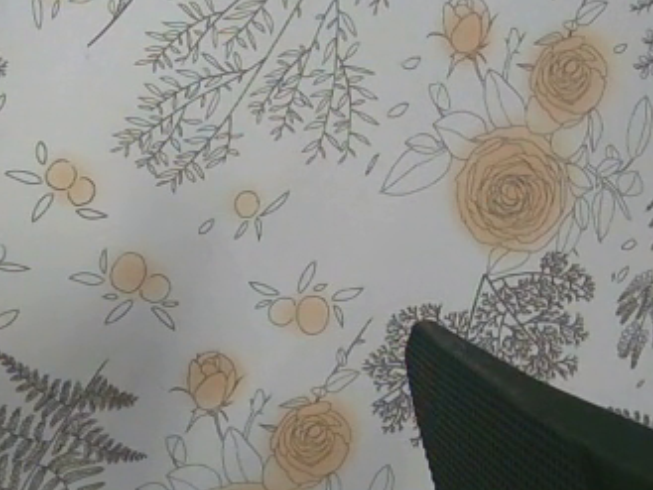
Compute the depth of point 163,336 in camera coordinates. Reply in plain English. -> The range from the camera to point 163,336 is 24.3 centimeters.
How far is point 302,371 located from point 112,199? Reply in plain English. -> Point 302,371 and point 112,199 sit about 8.3 centimeters from each other.
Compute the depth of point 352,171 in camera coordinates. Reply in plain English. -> Measured from the camera, point 352,171 is 25.4 centimeters away.
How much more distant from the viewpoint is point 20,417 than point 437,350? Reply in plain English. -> Along the depth axis, point 20,417 lies beyond point 437,350 by 9.9 centimeters.
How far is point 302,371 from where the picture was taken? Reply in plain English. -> The camera's distance to point 302,371 comes out to 25.6 centimeters.
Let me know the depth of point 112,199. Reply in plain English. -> The camera sees point 112,199 at a depth of 23.5 centimeters.
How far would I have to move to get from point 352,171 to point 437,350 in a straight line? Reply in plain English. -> Taking depth into account, point 352,171 and point 437,350 are 12.7 centimeters apart.
